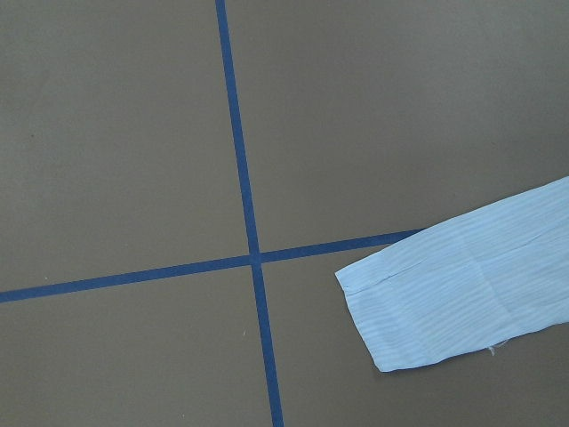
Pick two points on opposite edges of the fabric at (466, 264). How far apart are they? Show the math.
Actual size: about 12.1 cm
Edges: (450, 219), (494, 343)
Size in the image = sqrt((494 - 450)^2 + (343 - 219)^2) = 132 px
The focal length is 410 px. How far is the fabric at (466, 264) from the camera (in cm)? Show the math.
Distance = focal length * actual size / size in the image = 410 * 12.1 / 132 = 37.6 cm
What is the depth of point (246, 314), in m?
0.39
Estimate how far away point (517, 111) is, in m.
0.42
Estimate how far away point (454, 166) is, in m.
0.41
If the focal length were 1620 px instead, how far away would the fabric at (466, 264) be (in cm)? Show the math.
Distance = focal length * actual size / size in the image = 1620 * 12.1 / 132 = 148.5 cm
